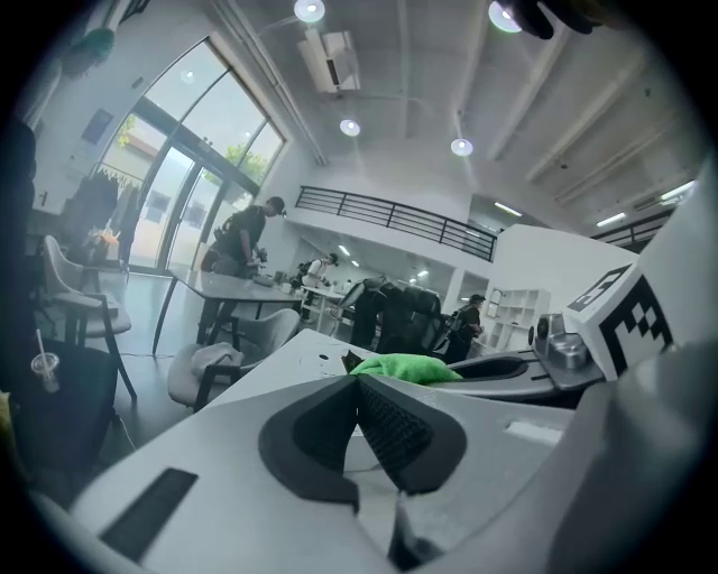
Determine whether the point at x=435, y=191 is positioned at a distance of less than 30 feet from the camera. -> yes
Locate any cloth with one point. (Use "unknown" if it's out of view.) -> x=405, y=367
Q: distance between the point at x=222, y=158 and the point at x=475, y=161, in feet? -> 21.7
